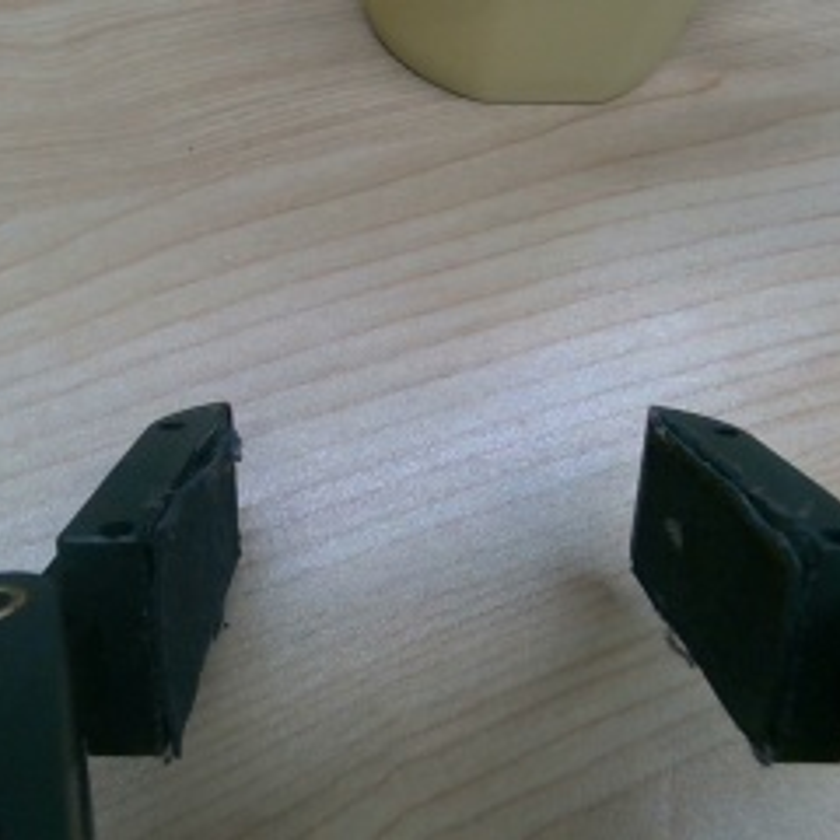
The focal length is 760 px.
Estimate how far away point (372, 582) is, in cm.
10.7
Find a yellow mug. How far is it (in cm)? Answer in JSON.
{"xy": [505, 50], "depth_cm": 14.9}
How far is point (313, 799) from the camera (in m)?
0.093
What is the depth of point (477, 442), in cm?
12.0
